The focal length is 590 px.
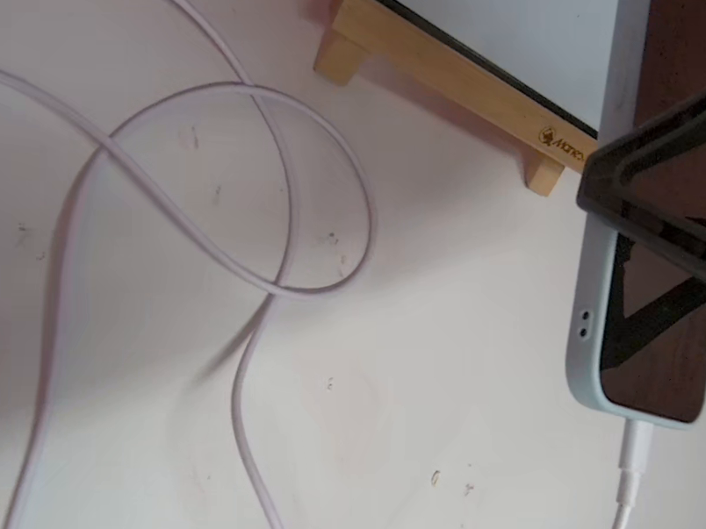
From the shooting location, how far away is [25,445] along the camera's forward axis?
0.758 feet

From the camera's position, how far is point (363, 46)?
312 mm

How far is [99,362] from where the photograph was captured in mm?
251

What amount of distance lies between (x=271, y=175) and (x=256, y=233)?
32 mm

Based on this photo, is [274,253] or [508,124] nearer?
[274,253]

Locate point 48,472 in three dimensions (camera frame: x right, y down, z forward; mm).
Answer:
(-113, 74, 231)

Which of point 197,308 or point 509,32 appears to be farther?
point 509,32

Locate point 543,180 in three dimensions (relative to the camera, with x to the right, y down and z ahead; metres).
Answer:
(0.131, -0.053, 0.398)

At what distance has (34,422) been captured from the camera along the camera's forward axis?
23.5cm

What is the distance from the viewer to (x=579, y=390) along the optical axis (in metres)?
0.162

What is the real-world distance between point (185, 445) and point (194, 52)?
18.2cm

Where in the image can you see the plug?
(633, 453)

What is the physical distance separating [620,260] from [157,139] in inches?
8.58

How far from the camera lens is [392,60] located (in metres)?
0.316

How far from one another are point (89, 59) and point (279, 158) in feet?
0.299

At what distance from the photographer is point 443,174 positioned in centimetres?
37.1

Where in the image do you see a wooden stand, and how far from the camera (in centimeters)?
(439,80), 32.3 centimeters

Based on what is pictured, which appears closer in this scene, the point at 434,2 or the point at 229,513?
the point at 229,513

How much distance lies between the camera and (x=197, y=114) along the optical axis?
309mm

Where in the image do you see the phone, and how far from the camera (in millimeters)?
[673,80], 182 millimeters
